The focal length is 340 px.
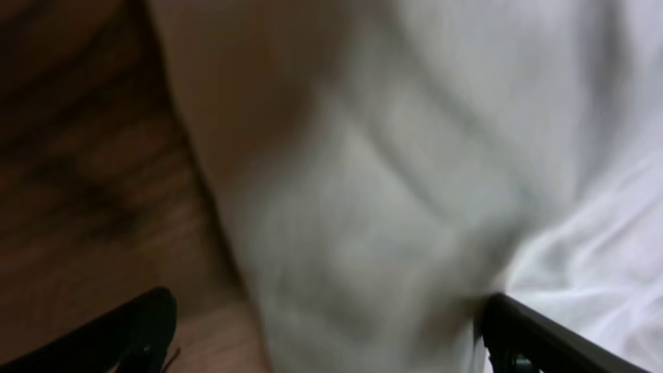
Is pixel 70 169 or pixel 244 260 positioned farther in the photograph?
pixel 244 260

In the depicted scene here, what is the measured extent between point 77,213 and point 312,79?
0.273ft

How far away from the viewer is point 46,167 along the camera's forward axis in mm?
94

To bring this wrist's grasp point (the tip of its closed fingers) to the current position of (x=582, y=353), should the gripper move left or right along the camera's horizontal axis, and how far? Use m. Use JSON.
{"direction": "right", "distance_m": 0.047}

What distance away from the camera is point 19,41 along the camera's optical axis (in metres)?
0.082

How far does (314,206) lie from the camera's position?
0.401 ft

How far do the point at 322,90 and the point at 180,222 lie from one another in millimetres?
64

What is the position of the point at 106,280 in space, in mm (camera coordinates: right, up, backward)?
(-77, -32, -113)

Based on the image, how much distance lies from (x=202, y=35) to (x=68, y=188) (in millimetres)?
60

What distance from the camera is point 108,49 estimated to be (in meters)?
0.088

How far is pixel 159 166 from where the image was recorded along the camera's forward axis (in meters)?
0.103

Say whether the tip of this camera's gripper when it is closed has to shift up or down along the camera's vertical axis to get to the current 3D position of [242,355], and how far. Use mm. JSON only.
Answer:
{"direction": "down", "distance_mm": 40}

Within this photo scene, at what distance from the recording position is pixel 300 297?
136 mm

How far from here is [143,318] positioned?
7.9cm

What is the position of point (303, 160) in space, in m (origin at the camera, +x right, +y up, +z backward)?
(-0.010, 0.009, -0.115)

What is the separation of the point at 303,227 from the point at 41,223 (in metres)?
0.080

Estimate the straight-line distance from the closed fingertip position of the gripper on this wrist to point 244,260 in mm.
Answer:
45

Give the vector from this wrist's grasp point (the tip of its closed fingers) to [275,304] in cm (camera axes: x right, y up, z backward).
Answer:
(-2.2, -1.4, -4.2)

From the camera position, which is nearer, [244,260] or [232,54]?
[232,54]

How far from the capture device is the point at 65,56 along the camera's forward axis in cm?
8.6

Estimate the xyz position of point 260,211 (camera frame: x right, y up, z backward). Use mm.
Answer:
(-26, -9, -120)

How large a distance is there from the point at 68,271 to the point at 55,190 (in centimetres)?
2.9

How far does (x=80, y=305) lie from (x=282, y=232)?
0.238 ft

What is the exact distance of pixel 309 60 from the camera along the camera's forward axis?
103mm

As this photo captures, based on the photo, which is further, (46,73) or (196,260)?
(196,260)
